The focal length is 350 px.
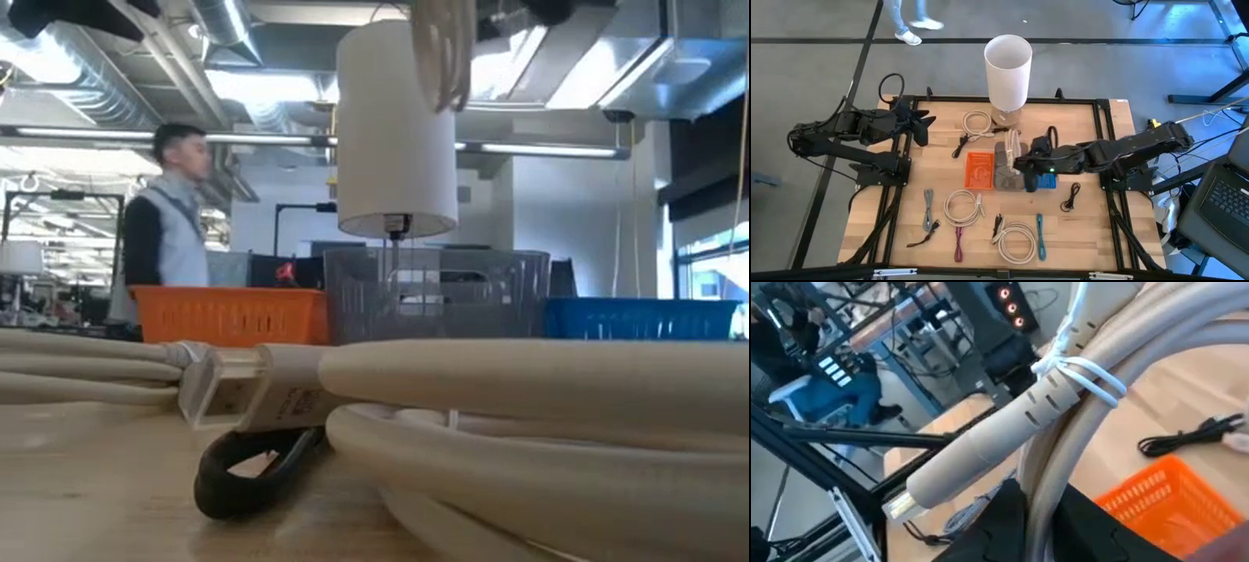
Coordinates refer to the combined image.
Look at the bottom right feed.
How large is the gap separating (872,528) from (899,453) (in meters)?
0.178

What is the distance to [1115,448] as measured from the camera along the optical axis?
0.490 meters

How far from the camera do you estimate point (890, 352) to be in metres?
1.807

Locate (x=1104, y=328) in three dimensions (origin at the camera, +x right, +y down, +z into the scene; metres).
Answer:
(0.024, -0.021, 0.080)

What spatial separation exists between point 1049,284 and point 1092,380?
11.117 ft

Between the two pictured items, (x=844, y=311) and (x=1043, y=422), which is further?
(x=844, y=311)

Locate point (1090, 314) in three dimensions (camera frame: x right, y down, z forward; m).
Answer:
(0.022, -0.025, 0.083)

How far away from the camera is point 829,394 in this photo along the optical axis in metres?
2.037

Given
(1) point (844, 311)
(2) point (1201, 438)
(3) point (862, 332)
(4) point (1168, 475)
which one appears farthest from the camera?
(1) point (844, 311)

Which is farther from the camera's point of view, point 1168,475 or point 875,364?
point 875,364

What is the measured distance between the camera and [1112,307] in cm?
8.3

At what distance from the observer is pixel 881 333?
1693mm

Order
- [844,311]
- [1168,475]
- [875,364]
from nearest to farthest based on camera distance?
[1168,475] → [844,311] → [875,364]

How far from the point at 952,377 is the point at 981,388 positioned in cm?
190.3

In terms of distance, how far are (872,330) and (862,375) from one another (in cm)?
36.8

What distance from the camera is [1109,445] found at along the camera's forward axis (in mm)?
501

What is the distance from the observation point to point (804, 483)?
9.305 feet

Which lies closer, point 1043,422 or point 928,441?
point 1043,422

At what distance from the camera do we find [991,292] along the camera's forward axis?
95.49 inches

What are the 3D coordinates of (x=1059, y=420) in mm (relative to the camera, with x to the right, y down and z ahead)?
(15, 0, 84)

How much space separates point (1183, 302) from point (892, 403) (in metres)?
2.444

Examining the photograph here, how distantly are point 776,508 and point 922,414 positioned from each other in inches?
58.29

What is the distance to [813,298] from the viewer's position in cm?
181.6
